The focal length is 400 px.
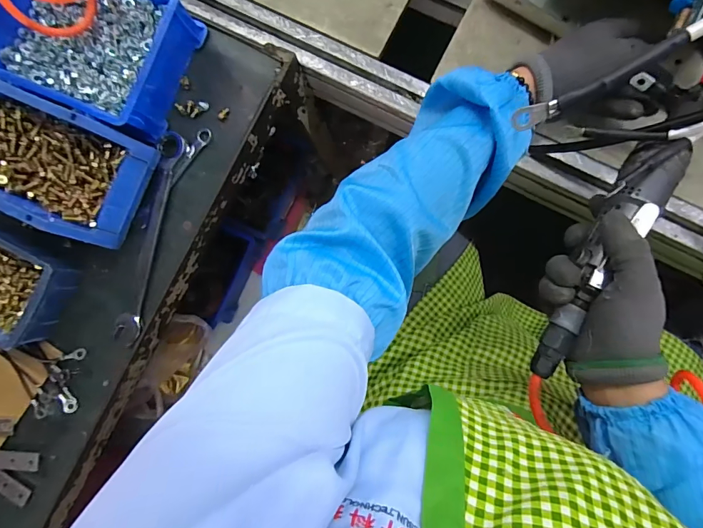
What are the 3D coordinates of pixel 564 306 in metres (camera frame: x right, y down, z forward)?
(0.172, 0.034, 0.315)

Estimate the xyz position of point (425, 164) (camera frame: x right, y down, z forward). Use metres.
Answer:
(0.056, -0.076, 0.296)

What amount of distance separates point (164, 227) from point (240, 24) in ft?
0.807

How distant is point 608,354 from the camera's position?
28.9 centimetres

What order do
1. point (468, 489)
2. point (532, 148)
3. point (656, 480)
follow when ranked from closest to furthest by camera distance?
1. point (468, 489)
2. point (656, 480)
3. point (532, 148)

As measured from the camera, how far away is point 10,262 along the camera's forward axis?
17.62 inches

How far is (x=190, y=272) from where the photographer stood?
1.475ft

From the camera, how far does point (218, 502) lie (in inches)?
5.89

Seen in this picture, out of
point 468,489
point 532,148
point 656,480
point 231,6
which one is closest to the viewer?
point 468,489

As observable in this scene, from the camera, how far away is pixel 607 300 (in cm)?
28.8

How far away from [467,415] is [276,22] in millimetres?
446

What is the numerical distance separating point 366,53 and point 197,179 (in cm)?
23.4

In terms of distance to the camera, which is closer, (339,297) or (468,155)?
(339,297)

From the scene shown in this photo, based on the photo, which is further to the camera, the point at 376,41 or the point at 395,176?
the point at 376,41

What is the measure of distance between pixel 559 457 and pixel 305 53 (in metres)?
0.443

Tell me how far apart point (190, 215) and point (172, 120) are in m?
0.106

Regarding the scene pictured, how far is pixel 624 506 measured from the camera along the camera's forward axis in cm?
21.5

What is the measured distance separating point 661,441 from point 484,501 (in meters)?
0.159

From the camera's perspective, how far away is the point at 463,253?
0.593 m

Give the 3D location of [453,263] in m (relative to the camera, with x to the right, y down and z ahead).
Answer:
(0.150, -0.001, 0.574)

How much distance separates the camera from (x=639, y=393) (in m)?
0.288

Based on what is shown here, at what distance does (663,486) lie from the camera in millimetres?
273

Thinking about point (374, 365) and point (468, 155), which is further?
point (374, 365)
